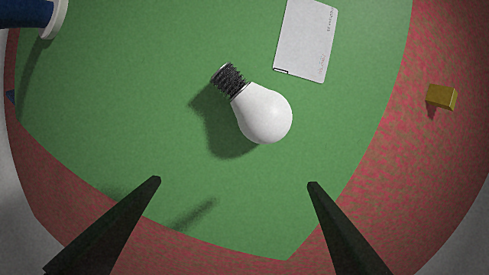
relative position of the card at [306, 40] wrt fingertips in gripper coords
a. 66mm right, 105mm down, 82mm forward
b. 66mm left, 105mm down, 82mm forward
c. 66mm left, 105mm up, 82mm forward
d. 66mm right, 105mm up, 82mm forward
d
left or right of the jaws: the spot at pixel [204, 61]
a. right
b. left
b
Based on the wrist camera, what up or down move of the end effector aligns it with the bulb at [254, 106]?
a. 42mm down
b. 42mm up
b
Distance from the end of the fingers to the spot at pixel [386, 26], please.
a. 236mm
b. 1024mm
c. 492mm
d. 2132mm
a
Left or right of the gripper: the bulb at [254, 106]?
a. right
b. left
a
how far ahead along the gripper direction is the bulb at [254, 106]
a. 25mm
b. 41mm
b
